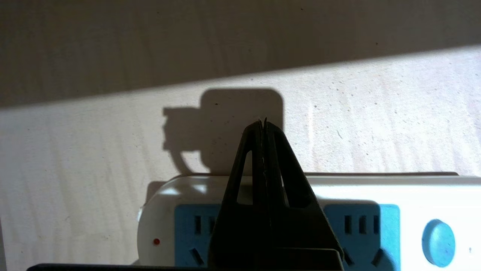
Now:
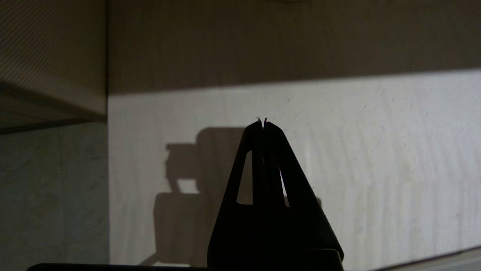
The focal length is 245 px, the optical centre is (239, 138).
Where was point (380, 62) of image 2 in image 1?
[335, 44]
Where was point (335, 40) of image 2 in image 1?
[275, 17]
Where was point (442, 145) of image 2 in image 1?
[414, 151]
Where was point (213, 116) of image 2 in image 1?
[122, 131]
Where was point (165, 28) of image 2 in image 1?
[49, 15]
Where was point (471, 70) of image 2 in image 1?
[456, 47]
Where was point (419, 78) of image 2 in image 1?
[387, 63]
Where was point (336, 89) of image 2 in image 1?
[277, 84]
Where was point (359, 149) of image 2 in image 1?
[309, 163]
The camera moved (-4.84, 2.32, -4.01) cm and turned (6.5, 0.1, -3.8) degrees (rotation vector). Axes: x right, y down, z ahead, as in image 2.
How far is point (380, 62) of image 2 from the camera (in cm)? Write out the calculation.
Same point in image 1: (335, 44)
Lens distortion: small
With the camera's turn undone = (335, 44) rotated by (-6.5, -0.1, 3.8) degrees = (336, 81)
Disparity in x = 336 − 380 = -44 px
Pixels from centre = 336 − 239 = 97 px
Depth = (focal length × move right − pixels from centre × move ahead) ÷ disparity = (245 × (-4.84) − 97 × (-4.01)) ÷ (-44) = (-1185.8 − (-388.97)) ÷ (-44) = -796.83 ÷ (-44) = 18.1 cm
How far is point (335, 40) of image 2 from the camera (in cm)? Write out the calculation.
Same point in image 1: (275, 17)
Lens distortion: small
With the camera's turn undone = (275, 17) rotated by (-6.5, -0.1, 3.8) degrees = (280, 52)
Disparity in x = 280 − 335 = -55 px
Pixels from centre = 280 − 239 = 41 px
Depth = (focal length × move right − pixels from centre × move ahead) ÷ disparity = (245 × (-4.84) − 41 × (-4.01)) ÷ (-55) = (-1185.8 − (-164.41)) ÷ (-55) = -1021.39 ÷ (-55) = 18.6 cm
